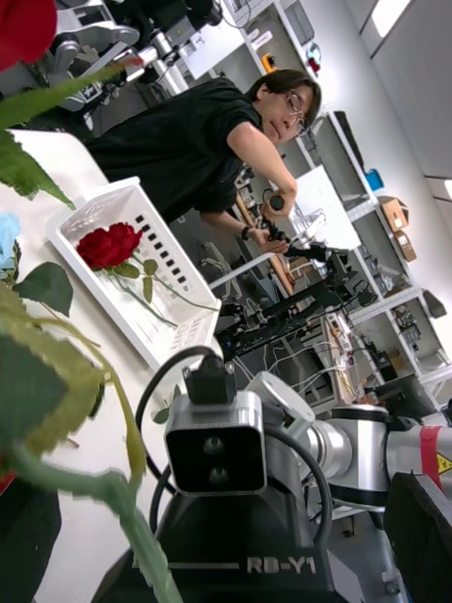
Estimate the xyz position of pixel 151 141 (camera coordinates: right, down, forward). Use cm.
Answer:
(-23.2, -50.9, 116.9)

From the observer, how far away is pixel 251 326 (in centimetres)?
122.1

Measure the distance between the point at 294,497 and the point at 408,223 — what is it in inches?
201.04

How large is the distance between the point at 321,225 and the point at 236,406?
9.303ft

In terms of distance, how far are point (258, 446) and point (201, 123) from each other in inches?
45.50

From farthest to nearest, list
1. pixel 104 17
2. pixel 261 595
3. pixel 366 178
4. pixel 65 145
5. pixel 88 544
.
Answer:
pixel 366 178 → pixel 104 17 → pixel 65 145 → pixel 88 544 → pixel 261 595

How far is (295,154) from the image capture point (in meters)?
4.426

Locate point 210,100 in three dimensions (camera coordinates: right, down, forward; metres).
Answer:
(-0.042, -0.621, 1.130)

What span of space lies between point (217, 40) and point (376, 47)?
241.7cm

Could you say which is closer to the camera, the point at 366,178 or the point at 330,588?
the point at 330,588

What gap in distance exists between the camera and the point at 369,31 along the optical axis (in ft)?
13.886

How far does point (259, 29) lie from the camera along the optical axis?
3984 millimetres

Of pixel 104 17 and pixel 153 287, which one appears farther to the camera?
pixel 104 17

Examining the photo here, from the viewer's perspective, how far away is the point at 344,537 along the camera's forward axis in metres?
3.385

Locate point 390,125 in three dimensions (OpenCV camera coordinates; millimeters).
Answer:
(2081, -2206, 4582)

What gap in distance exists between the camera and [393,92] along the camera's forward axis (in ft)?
14.803

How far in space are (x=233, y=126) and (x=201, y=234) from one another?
2478 mm

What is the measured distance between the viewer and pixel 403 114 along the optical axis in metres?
4.559

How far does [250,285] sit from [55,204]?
300.0cm

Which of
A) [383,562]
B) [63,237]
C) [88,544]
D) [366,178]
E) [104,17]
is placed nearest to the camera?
[88,544]

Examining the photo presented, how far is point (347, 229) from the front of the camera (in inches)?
110.34

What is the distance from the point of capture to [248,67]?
13.156ft

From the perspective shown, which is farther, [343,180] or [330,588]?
[343,180]
